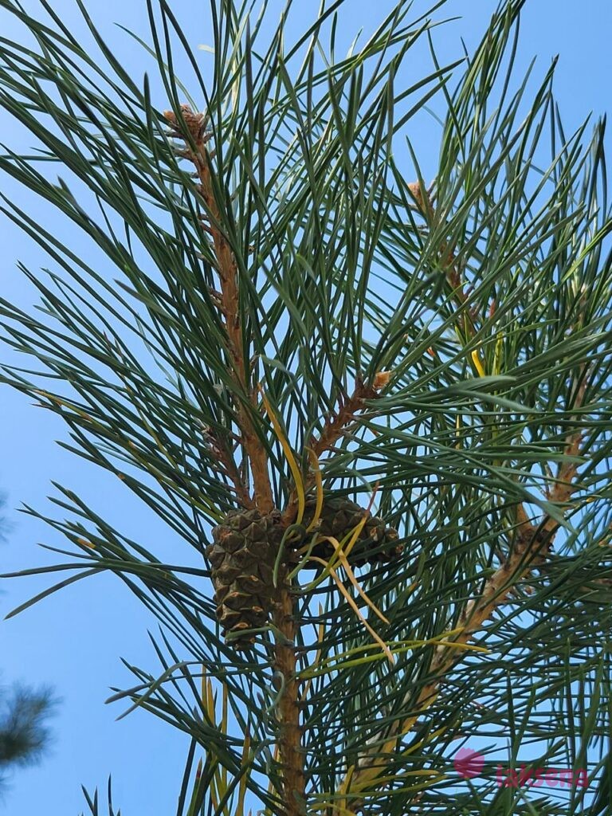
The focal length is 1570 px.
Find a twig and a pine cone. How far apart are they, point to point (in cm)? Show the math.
Twig: pixel (472, 619), depth ≈ 64.8 cm
Pine cone: pixel (244, 570), depth ≈ 55.4 cm
Offset across the image ≈ 9.5 cm
Depth offset = 64.8 - 55.4 = 9.4 cm
Straight-line distance = sqrt(offset across the image^2 + depth offset^2) = sqrt(9.5^2 + 9.4^2) = 13.4 cm
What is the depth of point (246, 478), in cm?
60.5
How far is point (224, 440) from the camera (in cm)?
59.9
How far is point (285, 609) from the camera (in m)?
0.58
